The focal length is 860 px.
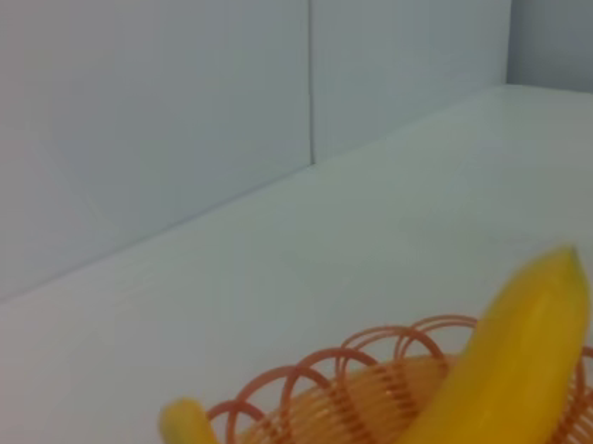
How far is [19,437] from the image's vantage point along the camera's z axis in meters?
0.372

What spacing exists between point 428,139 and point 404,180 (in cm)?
11.3

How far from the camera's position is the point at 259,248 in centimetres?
55.2

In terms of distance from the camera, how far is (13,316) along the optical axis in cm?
47.4

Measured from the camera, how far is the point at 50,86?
1.556 ft

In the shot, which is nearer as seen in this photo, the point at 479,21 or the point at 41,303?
the point at 41,303

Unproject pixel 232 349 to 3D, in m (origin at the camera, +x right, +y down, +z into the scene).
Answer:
(-0.032, 0.065, 0.436)

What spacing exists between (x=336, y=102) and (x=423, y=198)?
0.125 meters

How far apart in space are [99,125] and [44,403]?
18.1 centimetres

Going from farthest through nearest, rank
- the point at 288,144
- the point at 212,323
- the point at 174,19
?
the point at 288,144
the point at 174,19
the point at 212,323

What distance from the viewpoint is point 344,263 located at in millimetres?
529

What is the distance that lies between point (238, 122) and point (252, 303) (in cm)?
17.5

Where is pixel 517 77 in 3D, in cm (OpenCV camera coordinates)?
(24.6, -16.2, 96.7)

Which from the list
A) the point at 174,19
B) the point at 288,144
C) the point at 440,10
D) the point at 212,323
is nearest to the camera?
the point at 212,323

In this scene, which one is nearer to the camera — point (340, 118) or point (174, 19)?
point (174, 19)

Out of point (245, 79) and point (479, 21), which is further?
point (479, 21)

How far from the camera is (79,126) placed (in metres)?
0.498

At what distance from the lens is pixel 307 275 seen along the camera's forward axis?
0.515 m

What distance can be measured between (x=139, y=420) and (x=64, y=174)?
176mm

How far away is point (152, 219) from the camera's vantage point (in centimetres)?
56.5

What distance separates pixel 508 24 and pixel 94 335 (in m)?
0.649

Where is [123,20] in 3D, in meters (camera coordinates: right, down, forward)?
(-0.101, -0.118, 0.504)

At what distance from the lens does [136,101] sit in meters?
0.528
